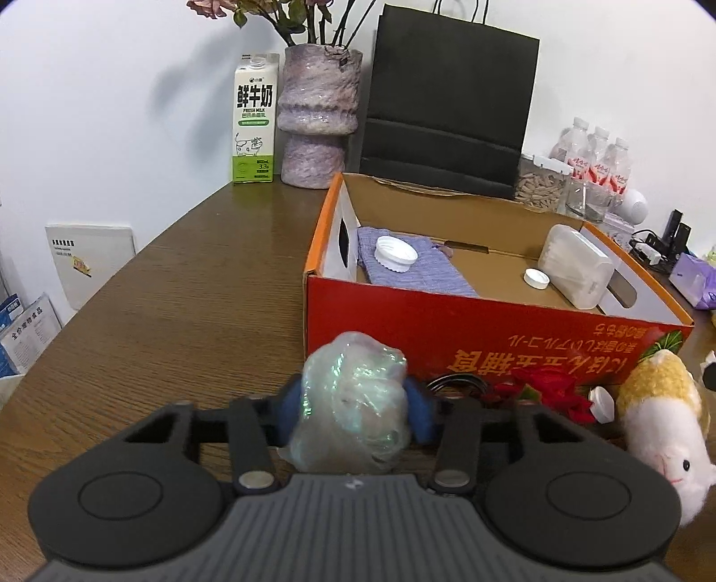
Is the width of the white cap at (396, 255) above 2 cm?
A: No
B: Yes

B

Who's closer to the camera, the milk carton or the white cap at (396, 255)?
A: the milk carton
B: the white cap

B

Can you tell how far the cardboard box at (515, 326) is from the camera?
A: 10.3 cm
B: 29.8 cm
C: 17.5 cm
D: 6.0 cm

C

